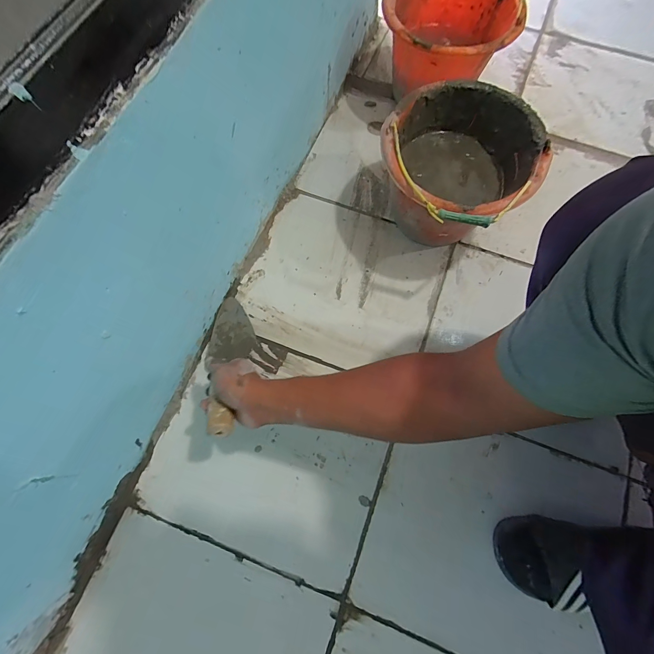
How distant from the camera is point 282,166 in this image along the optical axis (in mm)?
708

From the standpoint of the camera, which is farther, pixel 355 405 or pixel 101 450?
pixel 101 450

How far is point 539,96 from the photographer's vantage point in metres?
0.859

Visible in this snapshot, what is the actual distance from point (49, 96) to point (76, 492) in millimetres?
486

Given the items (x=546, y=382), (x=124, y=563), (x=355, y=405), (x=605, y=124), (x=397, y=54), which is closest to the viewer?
(x=546, y=382)

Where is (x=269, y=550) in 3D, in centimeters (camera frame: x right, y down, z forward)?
(-9.6, 37.5, 55.6)

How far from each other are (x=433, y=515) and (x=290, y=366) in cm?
36.4

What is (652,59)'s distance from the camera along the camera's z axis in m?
0.910

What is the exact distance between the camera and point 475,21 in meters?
0.773

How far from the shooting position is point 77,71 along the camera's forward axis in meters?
0.265

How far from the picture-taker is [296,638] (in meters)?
0.516

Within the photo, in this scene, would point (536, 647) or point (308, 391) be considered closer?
point (308, 391)

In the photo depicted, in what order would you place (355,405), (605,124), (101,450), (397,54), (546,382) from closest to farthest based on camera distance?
(546,382) < (355,405) < (101,450) < (397,54) < (605,124)

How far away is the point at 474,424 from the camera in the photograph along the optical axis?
339mm

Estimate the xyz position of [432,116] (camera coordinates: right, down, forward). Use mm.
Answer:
(210, -421, 656)

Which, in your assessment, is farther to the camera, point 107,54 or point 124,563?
point 124,563

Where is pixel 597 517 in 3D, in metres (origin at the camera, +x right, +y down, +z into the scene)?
(0.452, 0.319, 0.559)

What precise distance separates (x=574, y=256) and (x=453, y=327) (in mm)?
433

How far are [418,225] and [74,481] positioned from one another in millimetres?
701

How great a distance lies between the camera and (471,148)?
669 millimetres

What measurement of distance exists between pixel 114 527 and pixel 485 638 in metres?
0.629

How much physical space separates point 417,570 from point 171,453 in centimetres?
46.9

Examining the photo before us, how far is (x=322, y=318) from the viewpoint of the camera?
670 millimetres
